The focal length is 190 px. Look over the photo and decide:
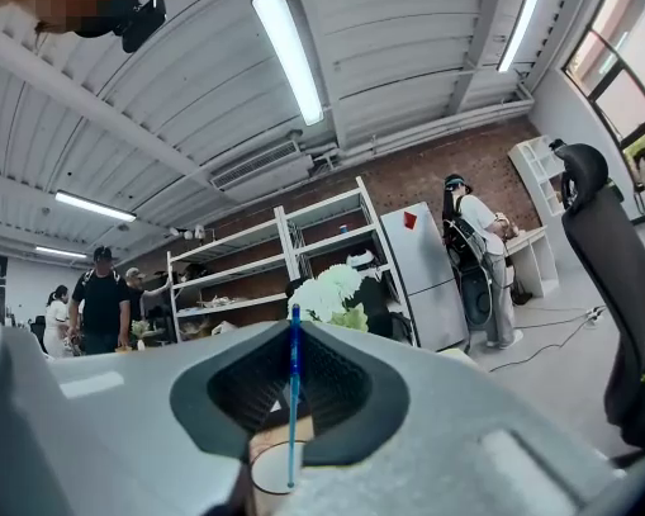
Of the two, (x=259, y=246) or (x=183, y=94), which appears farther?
(x=259, y=246)

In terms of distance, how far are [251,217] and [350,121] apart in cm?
204.5

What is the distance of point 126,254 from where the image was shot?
132.26 inches

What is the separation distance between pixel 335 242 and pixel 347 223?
0.641 metres

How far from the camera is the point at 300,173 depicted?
8.051ft

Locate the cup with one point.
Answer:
(269,465)

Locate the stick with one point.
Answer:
(293, 403)

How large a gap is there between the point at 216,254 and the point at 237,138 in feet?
5.637

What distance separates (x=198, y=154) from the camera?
5.975ft

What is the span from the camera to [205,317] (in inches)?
94.84

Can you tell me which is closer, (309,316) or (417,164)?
(309,316)

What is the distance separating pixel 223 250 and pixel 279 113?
1.997 metres

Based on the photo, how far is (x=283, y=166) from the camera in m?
2.223

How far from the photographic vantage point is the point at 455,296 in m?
1.702

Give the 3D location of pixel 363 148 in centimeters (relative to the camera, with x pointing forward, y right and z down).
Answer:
(219.8, 55.3, -137.6)

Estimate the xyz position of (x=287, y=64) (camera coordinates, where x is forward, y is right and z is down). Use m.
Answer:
(0.912, -0.209, -1.346)

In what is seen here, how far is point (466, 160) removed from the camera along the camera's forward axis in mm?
2306

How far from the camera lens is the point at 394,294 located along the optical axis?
1.918 m
